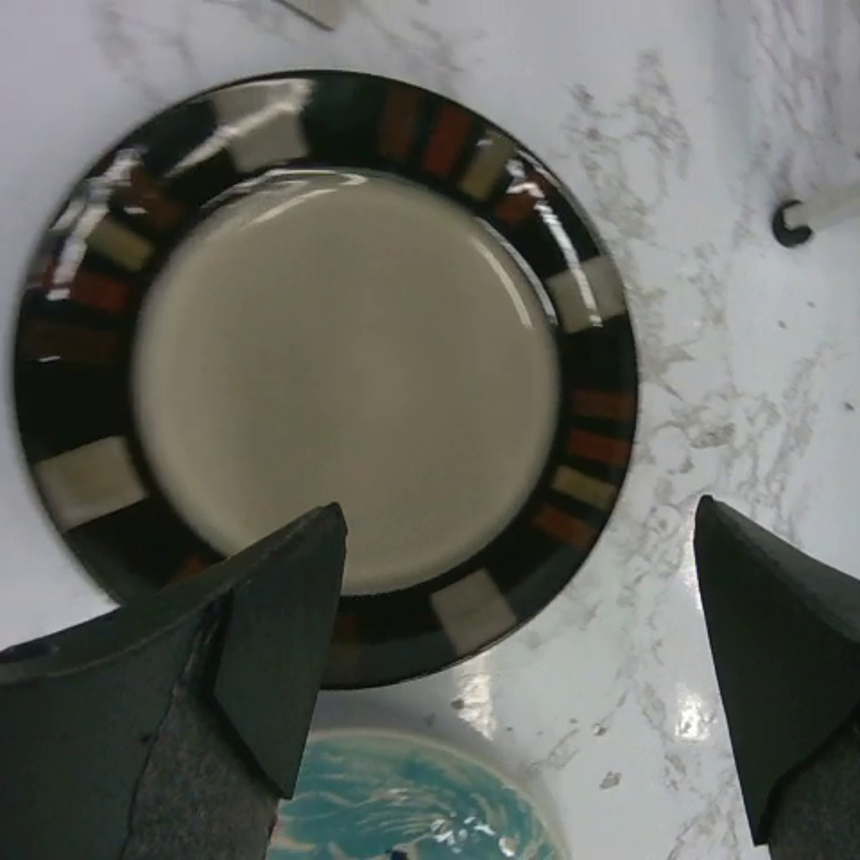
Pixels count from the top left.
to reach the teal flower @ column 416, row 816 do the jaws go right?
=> no
